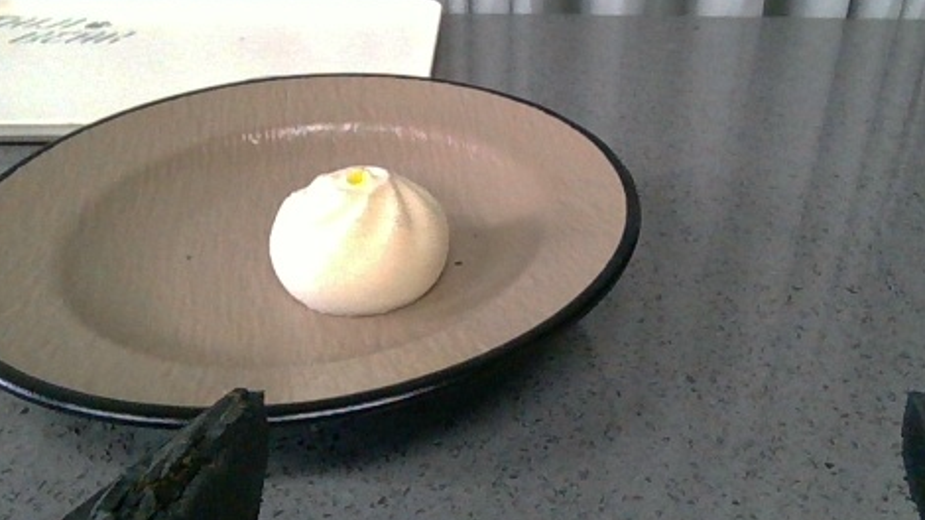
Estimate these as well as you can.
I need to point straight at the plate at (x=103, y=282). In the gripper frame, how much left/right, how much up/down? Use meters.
You'd move 0.139 m to the left and 0.070 m down.
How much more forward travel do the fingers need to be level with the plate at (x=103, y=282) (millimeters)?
136 mm forward.
